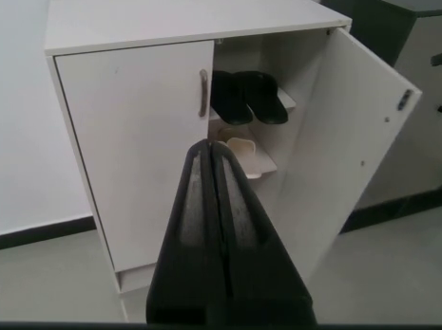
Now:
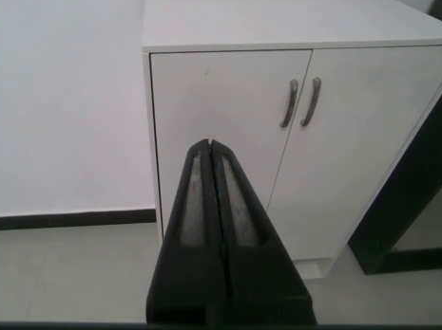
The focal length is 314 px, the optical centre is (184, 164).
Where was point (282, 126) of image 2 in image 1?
[201, 116]
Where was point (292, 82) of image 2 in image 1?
[201, 72]
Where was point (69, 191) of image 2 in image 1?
[3, 210]
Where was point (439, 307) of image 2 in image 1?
[369, 262]
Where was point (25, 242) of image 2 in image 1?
out of view
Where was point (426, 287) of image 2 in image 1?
[357, 247]
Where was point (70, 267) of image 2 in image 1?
[16, 291]
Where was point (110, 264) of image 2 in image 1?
[59, 279]
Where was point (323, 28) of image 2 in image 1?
[223, 20]
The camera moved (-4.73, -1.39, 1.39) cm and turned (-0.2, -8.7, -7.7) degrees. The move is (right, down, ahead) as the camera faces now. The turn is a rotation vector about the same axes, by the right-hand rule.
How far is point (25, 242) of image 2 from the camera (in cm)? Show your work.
In image 1: out of view, so can't triangulate
Estimated depth: about 111.9 cm
